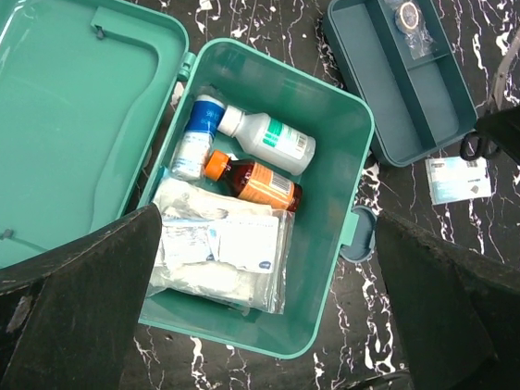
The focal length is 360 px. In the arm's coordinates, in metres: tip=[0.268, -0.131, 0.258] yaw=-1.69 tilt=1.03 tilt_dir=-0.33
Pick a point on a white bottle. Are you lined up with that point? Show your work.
White bottle: at (267, 139)
Spot straight below the gripper: (204, 216)
Offset right in the picture ≈ 0.064 m
Offset up in the picture ≈ 0.076 m
Picture right, in the arm's axes = (cos(yaw), sin(yaw)) = (cos(-1.69), sin(-1.69)) = (-0.119, -0.993)
Picture up, in the arm's axes = (-sin(yaw), cos(yaw)) = (0.993, -0.119)
Move = offset right × picture right + offset up × picture up = 0.064 × (-0.119, -0.993) + 0.076 × (0.993, -0.119) = (0.068, -0.073) m
Target = tip + move = (0.268, -0.131) + (0.068, -0.073) = (0.336, -0.204) m
Length of the move = √(0.068² + (-0.073)²) = 0.100 m
Lined up (within 0.02 m)? 0.100 ≥ 0.02, so no
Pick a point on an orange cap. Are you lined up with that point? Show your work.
Orange cap: at (217, 162)
Spot straight below the gripper: (204, 216)
Offset right in the picture ≈ 0.016 m
Offset up in the picture ≈ 0.052 m
Picture right, in the arm's axes = (cos(yaw), sin(yaw)) = (cos(-1.69), sin(-1.69)) = (-0.119, -0.993)
Picture up, in the arm's axes = (-sin(yaw), cos(yaw)) = (0.993, -0.119)
Move = offset right × picture right + offset up × picture up = 0.016 × (-0.119, -0.993) + 0.052 × (0.993, -0.119) = (0.050, -0.022) m
Target = tip + move = (0.268, -0.131) + (0.050, -0.022) = (0.318, -0.153) m
Length of the move = √(0.050² + (-0.022)²) = 0.055 m
Lined up (within 0.02 m)? 0.055 ≥ 0.02, so no
